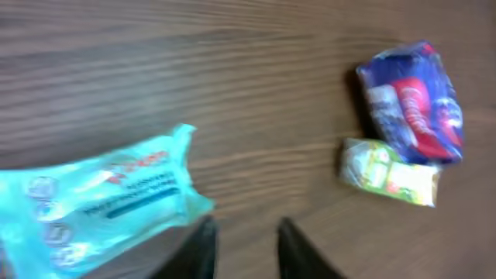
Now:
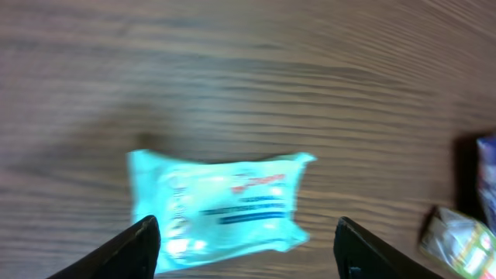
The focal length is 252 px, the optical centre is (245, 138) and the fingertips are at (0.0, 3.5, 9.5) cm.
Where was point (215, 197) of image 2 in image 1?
[92, 193]
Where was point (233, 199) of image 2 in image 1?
[115, 190]
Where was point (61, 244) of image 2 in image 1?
out of view
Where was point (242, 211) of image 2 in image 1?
[128, 199]
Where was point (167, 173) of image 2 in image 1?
[29, 184]
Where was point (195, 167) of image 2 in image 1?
[60, 170]
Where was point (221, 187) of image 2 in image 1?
[96, 181]
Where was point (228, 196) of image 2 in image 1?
[107, 189]
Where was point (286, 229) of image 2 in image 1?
[183, 202]
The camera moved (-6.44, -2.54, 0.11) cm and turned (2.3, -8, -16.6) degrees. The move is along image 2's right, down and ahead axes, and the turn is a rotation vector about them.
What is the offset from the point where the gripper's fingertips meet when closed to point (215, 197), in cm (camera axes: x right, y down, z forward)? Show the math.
Same point in image 1: (92, 193)
Lens distortion: small
Corrected for the turn = (92, 193) rotated by (-2.3, 8, 16.6) degrees = (126, 161)
Parallax in x = 126 - 215 = -89 px
Pixels from centre = 126 - 245 = -119 px
Depth = (focal length * move right - pixels from centre * move ahead) / parallax = (252 * (-6.44) - (-119) * 0.11) / (-89) = (-1622.88 - (-13.09)) / (-89) = -1609.79 / (-89) = 18.1 cm
Right of the camera = (x - centre x) * depth / focal length = (215 - 245) * 18.1 / 252 = -2.2 cm
Down from the camera = (y - centre y) * depth / focal length = (197 - 138) * 18.1 / 252 = 4.2 cm
Offset = (right, down, depth) - fingertips = (-2.2, 4.2, 18.1) - (0.0, 3.5, 9.5) = (-2.2, 0.7, 8.6) cm
Between the fingers? no
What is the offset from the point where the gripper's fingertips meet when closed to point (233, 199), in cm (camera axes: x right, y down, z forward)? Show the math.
Same point in image 1: (115, 190)
Lens distortion: small
Corrected for the turn = (115, 190) rotated by (-2.3, 8, 16.6) degrees = (146, 165)
Parallax in x = 146 - 233 = -87 px
Pixels from centre = 146 - 245 = -99 px
Depth = (focal length * move right - pixels from centre * move ahead) / parallax = (252 * (-6.44) - (-99) * 0.11) / (-87) = (-1622.88 - (-10.89)) / (-87) = -1611.99 / (-87) = 18.5 cm
Right of the camera = (x - centre x) * depth / focal length = (233 - 245) * 18.5 / 252 = -0.9 cm
Down from the camera = (y - centre y) * depth / focal length = (199 - 138) * 18.5 / 252 = 4.5 cm
Offset = (right, down, depth) - fingertips = (-0.9, 4.5, 18.5) - (0.0, 3.5, 9.5) = (-0.9, 1.0, 9.0) cm
Between the fingers? no
